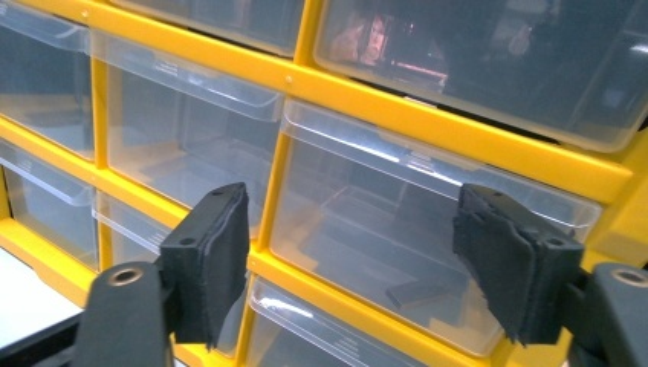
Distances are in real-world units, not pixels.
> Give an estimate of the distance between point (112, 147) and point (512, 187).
In the real scene, point (112, 147) and point (512, 187) are separated by 0.211 m, point to point.
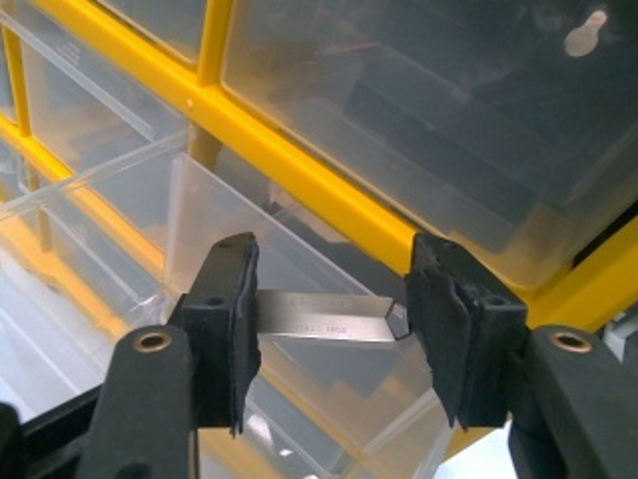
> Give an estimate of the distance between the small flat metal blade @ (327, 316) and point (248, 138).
In the real scene, the small flat metal blade @ (327, 316) and point (248, 138) are separated by 0.069 m, point to point.
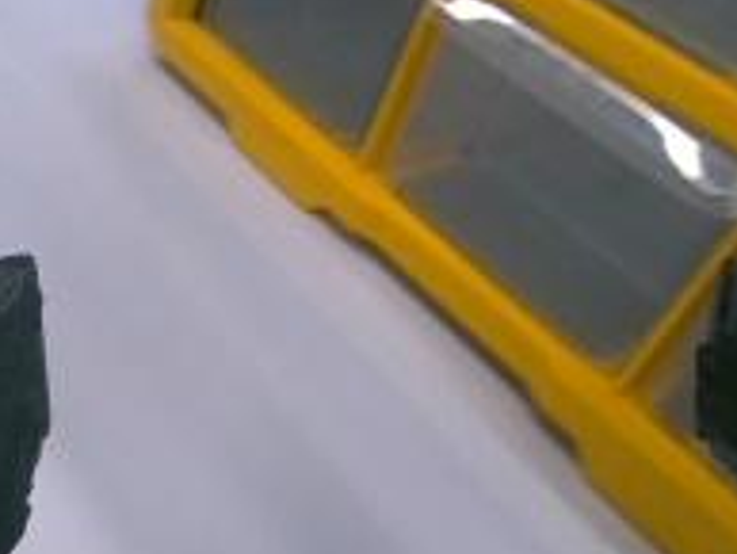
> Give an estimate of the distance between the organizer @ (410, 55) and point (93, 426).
In the real scene, the organizer @ (410, 55) and point (93, 426) are separated by 0.160 m, point to point.
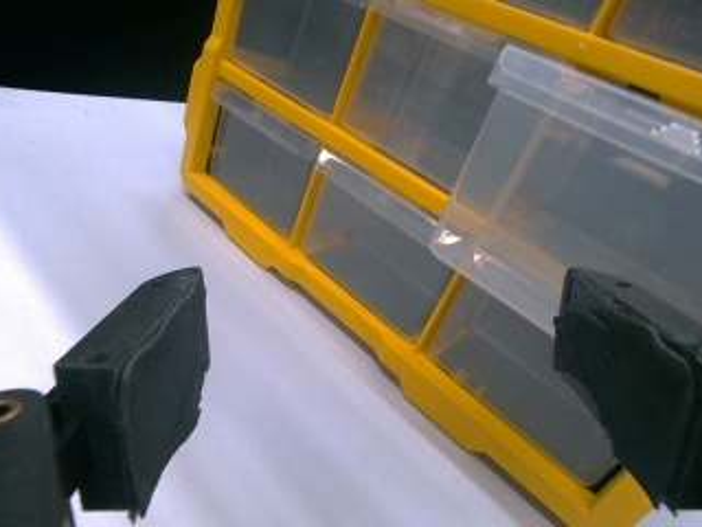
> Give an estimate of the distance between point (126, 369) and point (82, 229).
In the real scene, point (126, 369) and point (82, 229) are separated by 0.306 m, point to point.
